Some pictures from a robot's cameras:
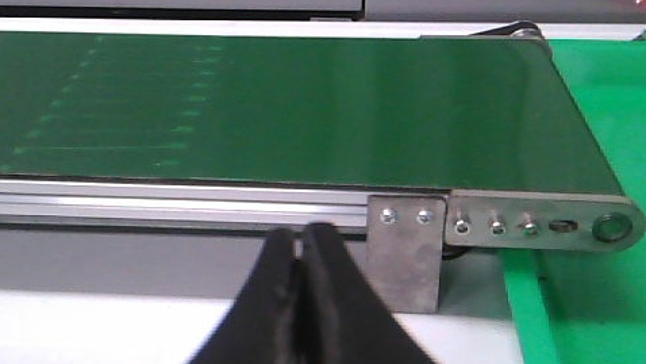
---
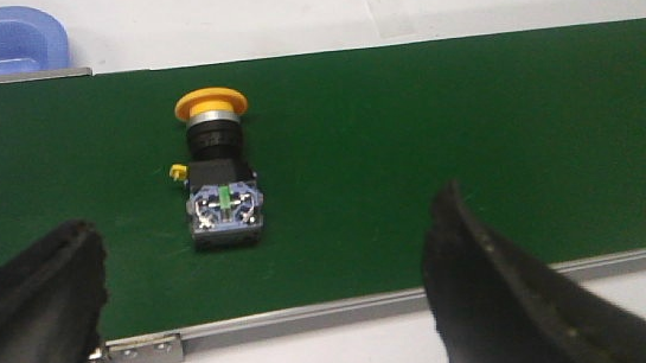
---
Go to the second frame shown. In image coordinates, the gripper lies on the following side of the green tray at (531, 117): left.
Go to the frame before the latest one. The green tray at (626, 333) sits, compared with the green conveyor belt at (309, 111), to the right in the photo.
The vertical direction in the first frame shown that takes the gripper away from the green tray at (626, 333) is up.
